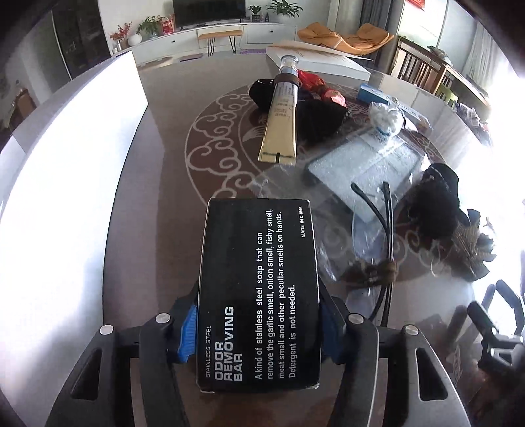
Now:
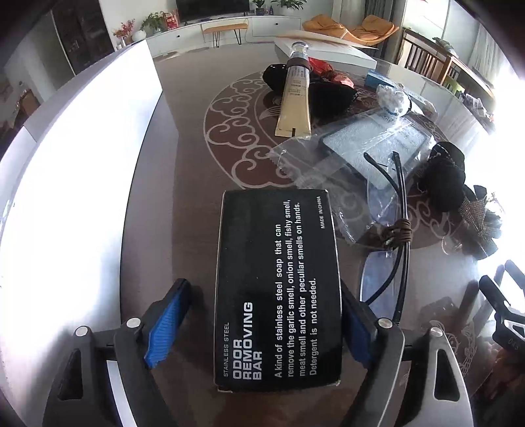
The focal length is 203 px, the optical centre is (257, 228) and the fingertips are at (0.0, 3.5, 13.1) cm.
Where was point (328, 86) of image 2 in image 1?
[317, 105]
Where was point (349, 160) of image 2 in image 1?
[336, 190]
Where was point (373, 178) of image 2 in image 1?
[359, 210]
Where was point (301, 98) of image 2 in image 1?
[287, 120]
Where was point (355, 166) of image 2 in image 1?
[341, 197]
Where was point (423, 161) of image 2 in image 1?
[415, 183]
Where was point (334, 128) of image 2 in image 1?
[321, 152]
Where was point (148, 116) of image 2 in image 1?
[132, 132]
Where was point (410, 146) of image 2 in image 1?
[402, 169]
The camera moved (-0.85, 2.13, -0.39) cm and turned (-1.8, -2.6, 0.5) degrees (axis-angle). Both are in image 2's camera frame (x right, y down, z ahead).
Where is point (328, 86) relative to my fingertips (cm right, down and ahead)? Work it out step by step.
Match in image 1: (317, 105)
Lens distortion: too large to triangulate
Depth by eye ≈ 16.5 cm
Right of the camera ≈ 7.5 cm
Down from the camera ≈ -14.8 cm
From the fingertips = (right, down, depth) - fingertips = (7.5, -14.8, 16.5) - (0.0, 3.5, 13.1) = (7.5, -18.3, 3.4) cm
Would closing now pinch that exact spot? no
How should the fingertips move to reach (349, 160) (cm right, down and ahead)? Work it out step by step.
Match in image 1: (336, 190)
Lens distortion: too large to triangulate
Depth by eye ≈ 15.1 cm
Right of the camera ≈ 7.8 cm
Down from the camera ≈ -5.7 cm
From the fingertips = (right, down, depth) - fingertips = (7.8, -5.7, 15.1) - (0.0, 3.5, 13.1) = (7.8, -9.2, 2.0) cm
Would closing now pinch that exact spot? no
